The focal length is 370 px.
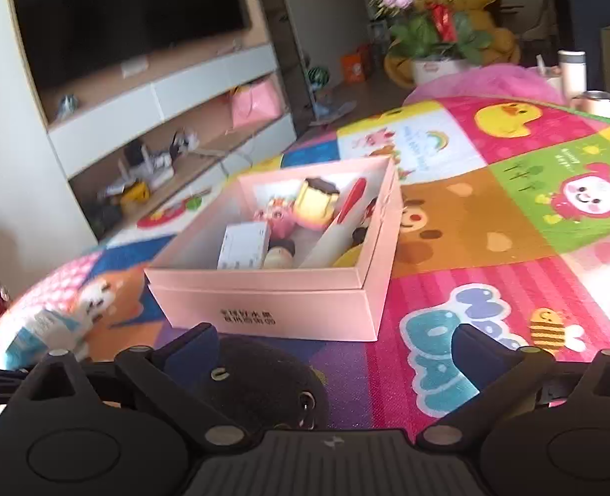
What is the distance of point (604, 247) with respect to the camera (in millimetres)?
271

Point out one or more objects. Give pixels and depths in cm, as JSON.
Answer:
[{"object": "white bottle", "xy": [572, 73], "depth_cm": 61.5}, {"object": "pink open box", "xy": [279, 287], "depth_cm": 25.9}, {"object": "cup", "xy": [599, 103], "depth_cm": 53.4}, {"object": "flower pot", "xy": [438, 33], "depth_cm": 104.3}]

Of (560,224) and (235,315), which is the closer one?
(235,315)

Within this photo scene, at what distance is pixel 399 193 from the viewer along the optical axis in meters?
0.375

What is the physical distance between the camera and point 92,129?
1.234 metres

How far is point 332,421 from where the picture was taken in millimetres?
217

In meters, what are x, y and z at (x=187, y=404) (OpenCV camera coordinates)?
(-0.024, 0.031, 0.067)

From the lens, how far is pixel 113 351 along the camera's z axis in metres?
0.337

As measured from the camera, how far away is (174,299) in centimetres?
31.1

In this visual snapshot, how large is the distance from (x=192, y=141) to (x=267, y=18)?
109.8 centimetres

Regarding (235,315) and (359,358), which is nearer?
(359,358)

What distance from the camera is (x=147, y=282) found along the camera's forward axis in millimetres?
434

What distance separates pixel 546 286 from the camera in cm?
26.8

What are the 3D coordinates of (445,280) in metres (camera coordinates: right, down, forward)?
(0.119, 0.028, 0.298)

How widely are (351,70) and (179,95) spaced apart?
9.992 feet

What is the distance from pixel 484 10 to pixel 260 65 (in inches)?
62.98

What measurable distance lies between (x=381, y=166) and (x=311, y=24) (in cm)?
378.6

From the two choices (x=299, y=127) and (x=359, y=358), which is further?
(x=299, y=127)
